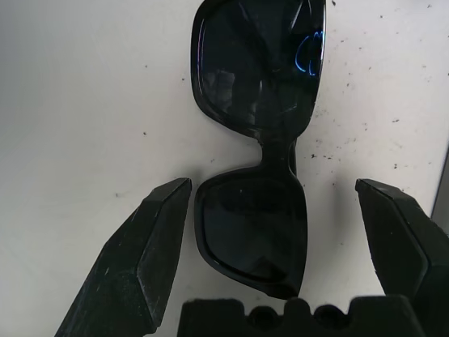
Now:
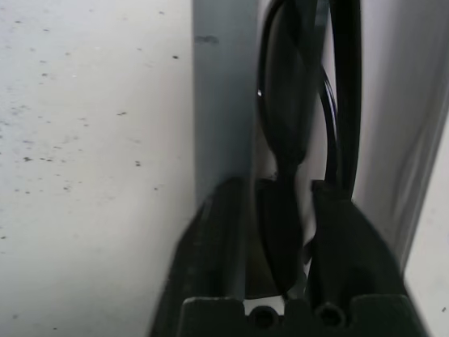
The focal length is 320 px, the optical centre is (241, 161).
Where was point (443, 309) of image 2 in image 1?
out of view
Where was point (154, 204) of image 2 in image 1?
hidden
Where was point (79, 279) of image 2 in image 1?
[327, 268]
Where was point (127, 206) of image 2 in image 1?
hidden
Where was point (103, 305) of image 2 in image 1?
[336, 296]
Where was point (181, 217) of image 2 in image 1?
hidden
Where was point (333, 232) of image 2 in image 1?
on the gripper
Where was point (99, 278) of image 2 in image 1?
[341, 269]
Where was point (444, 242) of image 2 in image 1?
out of view
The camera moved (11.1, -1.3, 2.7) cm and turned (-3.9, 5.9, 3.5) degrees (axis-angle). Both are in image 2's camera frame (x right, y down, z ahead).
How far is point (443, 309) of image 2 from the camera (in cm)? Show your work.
In image 1: out of view, so can't triangulate
Estimated depth ≈ 23.7 cm
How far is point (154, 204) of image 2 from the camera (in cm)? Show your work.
In image 1: hidden, so can't triangulate
Estimated depth ≈ 14.9 cm
